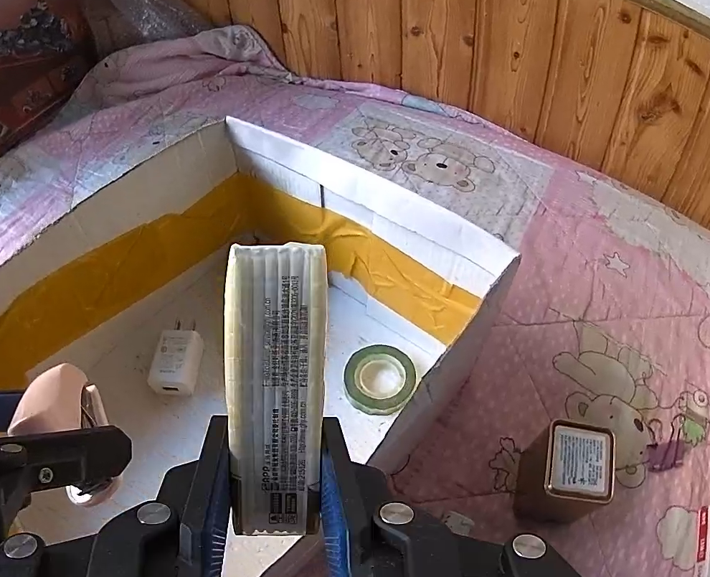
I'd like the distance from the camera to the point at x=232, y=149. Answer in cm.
30.8
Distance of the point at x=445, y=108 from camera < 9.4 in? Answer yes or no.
No.
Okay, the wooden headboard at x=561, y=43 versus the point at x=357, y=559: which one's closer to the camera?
point at x=357, y=559
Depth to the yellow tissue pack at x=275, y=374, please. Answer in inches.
4.0
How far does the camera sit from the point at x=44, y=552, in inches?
2.2
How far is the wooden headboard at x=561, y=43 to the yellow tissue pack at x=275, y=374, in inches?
18.9
